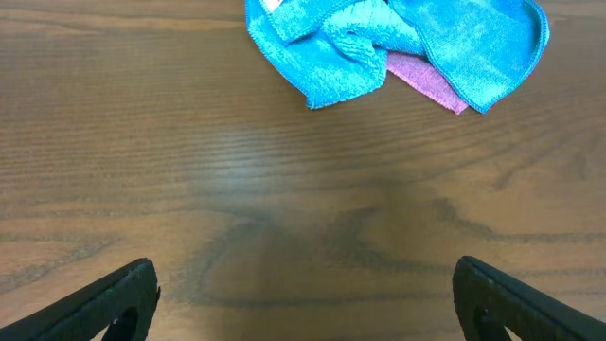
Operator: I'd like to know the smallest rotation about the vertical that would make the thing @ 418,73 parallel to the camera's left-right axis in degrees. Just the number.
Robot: 41
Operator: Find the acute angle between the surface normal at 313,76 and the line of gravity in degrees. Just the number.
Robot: 7
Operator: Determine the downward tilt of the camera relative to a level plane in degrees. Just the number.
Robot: 61
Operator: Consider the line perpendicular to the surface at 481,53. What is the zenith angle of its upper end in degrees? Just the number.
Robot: 11
